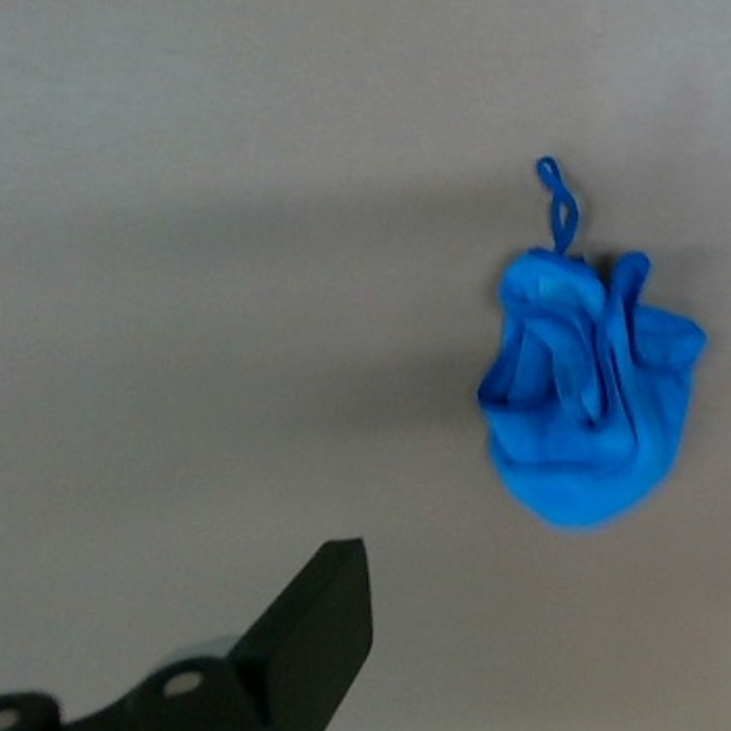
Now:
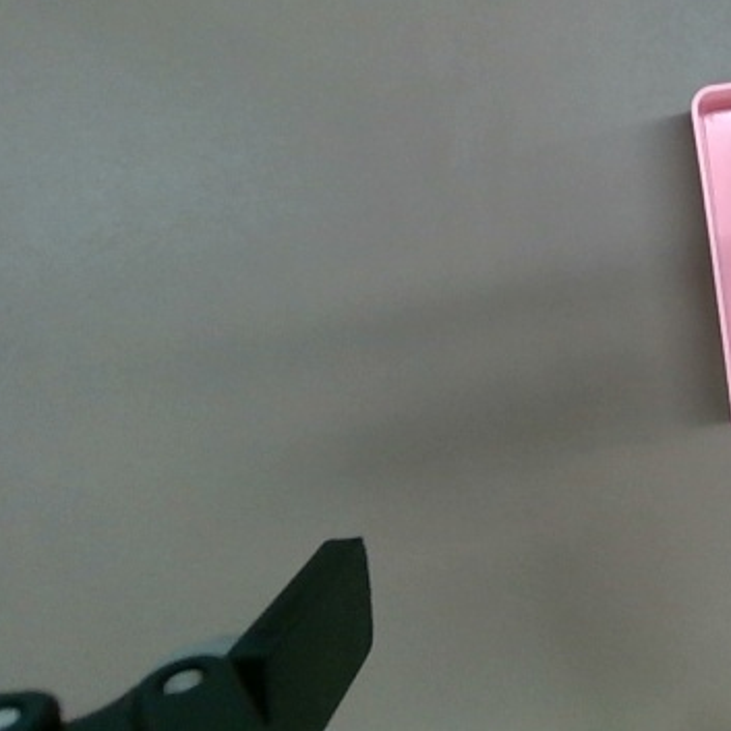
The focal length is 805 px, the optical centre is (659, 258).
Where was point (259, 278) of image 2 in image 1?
[268, 286]
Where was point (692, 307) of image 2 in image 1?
out of view
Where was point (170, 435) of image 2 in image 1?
[93, 503]
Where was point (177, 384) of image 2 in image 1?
[113, 428]
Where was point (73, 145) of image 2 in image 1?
out of view
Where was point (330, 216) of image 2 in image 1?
[395, 206]
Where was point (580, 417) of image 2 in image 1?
[727, 549]
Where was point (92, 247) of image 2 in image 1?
out of view
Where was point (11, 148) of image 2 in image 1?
out of view
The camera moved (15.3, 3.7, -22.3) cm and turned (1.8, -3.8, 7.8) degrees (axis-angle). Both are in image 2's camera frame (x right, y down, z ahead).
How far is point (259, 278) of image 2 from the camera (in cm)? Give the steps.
Match in image 1: (268, 286)
Lens distortion: small
Corrected for the turn = (268, 286) rotated by (-1.8, 3.8, -7.8) degrees = (340, 358)
Shift in x = 340 − 259 = 81 px
Pixels from centre = 340 − 659 = -319 px
Depth = (focal length × move right − pixels from centre × move ahead) ÷ shift = (805 × 15.3 − (-319) × (-22.3)) ÷ 81 = (12316.5 − 7113.7) ÷ 81 = 5202.8 ÷ 81 = 64.2 cm
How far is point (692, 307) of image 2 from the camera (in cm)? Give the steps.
Match in image 1: out of view, so can't triangulate
Estimated depth ≈ 63.9 cm
